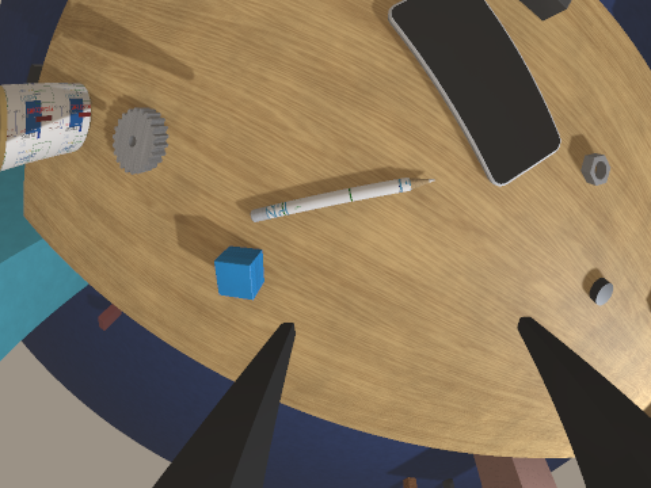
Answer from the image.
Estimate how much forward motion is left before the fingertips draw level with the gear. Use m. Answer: 0.099
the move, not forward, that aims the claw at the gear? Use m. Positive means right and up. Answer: [-0.191, +0.084]
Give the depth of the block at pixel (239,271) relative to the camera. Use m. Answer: 0.197
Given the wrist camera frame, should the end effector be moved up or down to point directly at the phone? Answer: up
